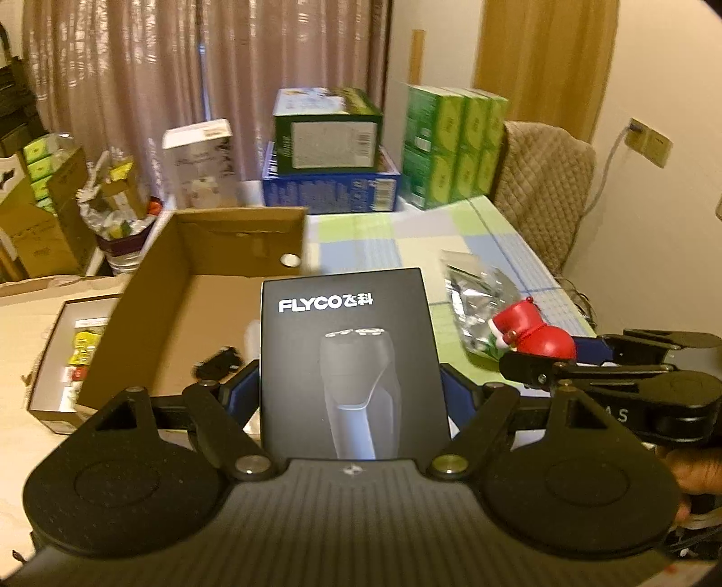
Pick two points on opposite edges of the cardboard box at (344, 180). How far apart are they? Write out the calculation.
Real span ≈ 27.8 cm
Endpoints: (261, 176), (400, 183)
Span in pixels = sqrt((400 - 261)^2 + (183 - 176)^2) = 139 px
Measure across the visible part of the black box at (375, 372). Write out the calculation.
Real span ≈ 7.5 cm
Endpoints: (260, 382), (438, 367)
Span in pixels = sqrt((438 - 260)^2 + (382 - 367)^2) = 179 px
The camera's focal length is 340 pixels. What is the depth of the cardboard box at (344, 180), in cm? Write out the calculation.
Depth = focal length * real span / span in pixels = 340 * 27.8 / 139 = 68.0 cm
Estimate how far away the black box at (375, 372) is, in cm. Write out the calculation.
Depth = focal length * real span / span in pixels = 340 * 7.5 / 179 = 14.2 cm
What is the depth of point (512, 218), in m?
0.895
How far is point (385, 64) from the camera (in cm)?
130.2
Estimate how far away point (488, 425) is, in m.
0.074
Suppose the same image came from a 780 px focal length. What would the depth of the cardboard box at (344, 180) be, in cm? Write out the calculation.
Depth = focal length * real span / span in pixels = 780 * 27.8 / 139 = 156.0 cm
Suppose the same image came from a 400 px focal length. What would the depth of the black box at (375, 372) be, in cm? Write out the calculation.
Depth = focal length * real span / span in pixels = 400 * 7.5 / 179 = 16.8 cm
